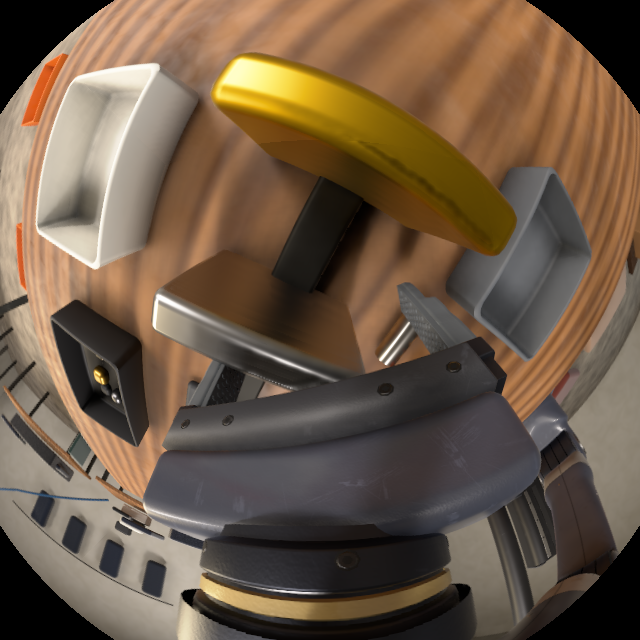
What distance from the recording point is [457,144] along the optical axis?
11.7 centimetres

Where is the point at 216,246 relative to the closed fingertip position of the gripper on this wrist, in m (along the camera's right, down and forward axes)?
(-0.079, -0.057, 0.001)

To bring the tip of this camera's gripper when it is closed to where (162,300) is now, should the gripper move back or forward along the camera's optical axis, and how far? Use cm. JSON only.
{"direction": "back", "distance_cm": 7.5}

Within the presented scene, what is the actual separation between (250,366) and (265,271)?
0.078 m

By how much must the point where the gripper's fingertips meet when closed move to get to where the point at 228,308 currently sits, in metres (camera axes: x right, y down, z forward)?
(-0.041, -0.006, -0.060)

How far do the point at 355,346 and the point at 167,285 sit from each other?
10.1 centimetres

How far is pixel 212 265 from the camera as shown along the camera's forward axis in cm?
12.2

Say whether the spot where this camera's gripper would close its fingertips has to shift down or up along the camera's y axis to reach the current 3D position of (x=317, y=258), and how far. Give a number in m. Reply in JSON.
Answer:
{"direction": "up", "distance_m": 0.041}

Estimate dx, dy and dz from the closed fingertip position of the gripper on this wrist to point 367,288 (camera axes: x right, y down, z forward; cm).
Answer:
(3.7, -2.5, 1.9)

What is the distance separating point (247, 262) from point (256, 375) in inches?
3.39

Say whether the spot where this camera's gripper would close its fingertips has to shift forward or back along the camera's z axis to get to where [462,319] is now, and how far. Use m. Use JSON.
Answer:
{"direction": "forward", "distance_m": 0.034}

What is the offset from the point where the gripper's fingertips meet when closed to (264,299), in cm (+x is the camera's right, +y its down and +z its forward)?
(-3.0, -1.1, -3.7)

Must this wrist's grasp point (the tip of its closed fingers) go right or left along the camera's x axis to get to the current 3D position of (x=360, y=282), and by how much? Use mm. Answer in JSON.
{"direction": "right", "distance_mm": 31}

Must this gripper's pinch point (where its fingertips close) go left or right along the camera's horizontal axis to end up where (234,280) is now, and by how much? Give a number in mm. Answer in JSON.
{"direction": "left", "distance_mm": 48}

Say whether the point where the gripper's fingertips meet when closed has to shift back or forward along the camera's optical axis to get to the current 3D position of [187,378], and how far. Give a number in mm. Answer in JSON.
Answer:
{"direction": "forward", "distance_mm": 66}

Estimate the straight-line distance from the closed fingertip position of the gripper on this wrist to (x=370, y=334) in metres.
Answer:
0.060

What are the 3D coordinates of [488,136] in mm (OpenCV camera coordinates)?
(139, -152, 108)

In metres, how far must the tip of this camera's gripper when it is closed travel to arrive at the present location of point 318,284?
0.033

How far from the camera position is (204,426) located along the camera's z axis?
0.215ft

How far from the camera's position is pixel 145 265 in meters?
0.160
